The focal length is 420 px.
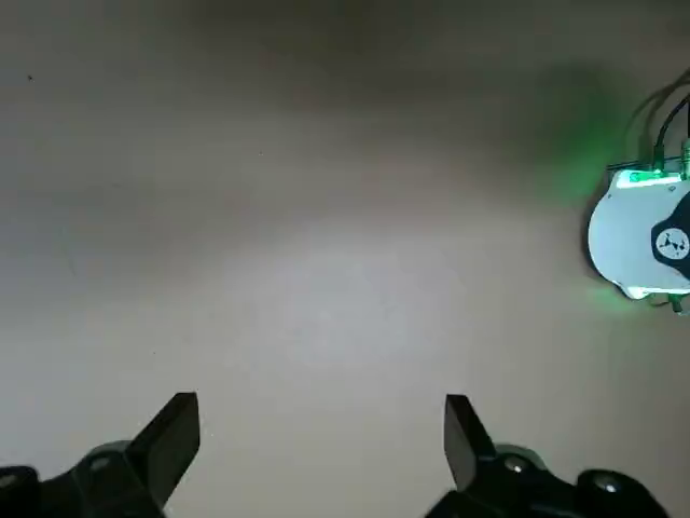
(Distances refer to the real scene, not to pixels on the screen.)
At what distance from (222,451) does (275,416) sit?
0.231 ft

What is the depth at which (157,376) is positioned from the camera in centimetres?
45.4

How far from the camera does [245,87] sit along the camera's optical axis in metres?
0.46

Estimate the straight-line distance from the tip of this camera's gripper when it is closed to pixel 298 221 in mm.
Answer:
349

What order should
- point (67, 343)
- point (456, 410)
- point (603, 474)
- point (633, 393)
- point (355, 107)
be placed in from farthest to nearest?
1. point (633, 393)
2. point (355, 107)
3. point (67, 343)
4. point (456, 410)
5. point (603, 474)

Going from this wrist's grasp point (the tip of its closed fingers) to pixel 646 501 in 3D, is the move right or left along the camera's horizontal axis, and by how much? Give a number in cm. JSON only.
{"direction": "right", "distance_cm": 6.9}

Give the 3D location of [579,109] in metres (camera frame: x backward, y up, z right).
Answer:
(-0.583, 0.218, 0.327)

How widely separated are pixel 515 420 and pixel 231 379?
39.4cm

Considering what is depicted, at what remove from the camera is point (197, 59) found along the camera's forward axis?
1.466ft

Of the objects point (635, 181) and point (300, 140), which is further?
point (635, 181)

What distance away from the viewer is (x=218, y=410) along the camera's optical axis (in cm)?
47.4

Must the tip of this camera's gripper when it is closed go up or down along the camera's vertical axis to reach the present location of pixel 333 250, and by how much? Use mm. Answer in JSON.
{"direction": "up", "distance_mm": 67}

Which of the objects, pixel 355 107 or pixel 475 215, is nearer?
pixel 355 107

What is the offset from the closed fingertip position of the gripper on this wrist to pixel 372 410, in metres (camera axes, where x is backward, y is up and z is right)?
(-0.369, -0.132, 0.040)

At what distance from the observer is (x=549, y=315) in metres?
0.59

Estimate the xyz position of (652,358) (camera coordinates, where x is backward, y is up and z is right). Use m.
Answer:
(-0.646, -0.146, 0.477)

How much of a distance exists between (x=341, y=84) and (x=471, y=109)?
0.17 m

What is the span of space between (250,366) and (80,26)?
1.293ft

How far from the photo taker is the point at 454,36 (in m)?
0.53

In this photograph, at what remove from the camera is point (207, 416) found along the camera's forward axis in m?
0.47

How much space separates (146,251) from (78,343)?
0.12m

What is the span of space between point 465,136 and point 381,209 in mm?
150

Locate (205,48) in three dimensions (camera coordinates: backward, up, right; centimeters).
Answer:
(-44.8, 23.4, -15.3)

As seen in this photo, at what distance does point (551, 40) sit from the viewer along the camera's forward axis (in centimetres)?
56.4

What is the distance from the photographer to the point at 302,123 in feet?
1.58

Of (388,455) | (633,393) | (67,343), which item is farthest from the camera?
(633,393)

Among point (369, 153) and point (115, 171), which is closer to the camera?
point (115, 171)
